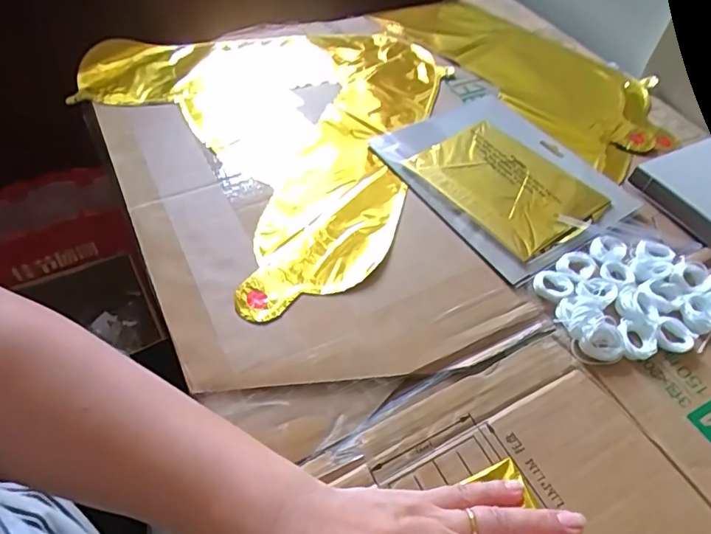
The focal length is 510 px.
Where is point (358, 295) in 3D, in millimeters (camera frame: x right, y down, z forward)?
(2, 21, 381)

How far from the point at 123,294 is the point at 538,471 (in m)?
0.91

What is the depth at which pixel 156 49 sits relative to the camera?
0.62 meters

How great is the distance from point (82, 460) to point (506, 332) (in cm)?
27.3

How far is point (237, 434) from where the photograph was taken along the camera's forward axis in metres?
0.27

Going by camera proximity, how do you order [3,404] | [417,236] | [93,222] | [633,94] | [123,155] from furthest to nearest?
[93,222]
[633,94]
[123,155]
[417,236]
[3,404]

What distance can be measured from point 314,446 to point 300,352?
6.3cm

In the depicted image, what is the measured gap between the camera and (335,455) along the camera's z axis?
1.005 ft

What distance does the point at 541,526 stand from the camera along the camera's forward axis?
0.27m

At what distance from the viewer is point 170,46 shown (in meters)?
0.61

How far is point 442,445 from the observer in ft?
1.03

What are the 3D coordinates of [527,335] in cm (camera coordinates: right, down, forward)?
(12.4, 5.0, 36.8)

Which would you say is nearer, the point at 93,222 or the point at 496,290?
the point at 496,290

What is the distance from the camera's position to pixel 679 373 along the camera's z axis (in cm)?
35.4

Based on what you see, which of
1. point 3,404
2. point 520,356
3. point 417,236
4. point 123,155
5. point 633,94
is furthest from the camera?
point 633,94

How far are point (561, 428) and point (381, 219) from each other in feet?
0.69

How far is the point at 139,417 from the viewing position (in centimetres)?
24.6

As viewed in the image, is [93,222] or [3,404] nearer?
[3,404]

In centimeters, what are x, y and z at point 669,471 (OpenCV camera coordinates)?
(18.9, 12.3, 30.7)

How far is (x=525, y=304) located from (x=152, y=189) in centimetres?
32.1

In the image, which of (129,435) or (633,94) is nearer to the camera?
(129,435)

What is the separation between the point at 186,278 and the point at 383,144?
245 mm

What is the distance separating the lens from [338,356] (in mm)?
345
